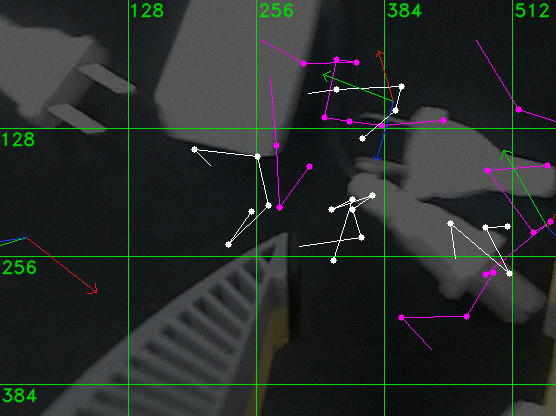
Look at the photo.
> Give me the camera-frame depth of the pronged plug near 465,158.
~17.0 centimetres
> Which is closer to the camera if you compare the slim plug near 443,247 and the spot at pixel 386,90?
the slim plug near 443,247
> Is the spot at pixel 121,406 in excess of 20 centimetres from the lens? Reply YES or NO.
NO
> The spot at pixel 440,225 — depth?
~16.2 centimetres
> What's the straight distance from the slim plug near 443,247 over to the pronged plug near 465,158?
~2.7 centimetres
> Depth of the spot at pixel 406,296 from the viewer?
~17.4 centimetres
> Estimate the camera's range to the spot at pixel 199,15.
~16.7 centimetres
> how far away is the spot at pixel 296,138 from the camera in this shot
~18.2 centimetres
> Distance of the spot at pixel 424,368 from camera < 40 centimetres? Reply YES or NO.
YES
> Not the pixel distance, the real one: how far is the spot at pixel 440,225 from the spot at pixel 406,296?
~2.3 centimetres
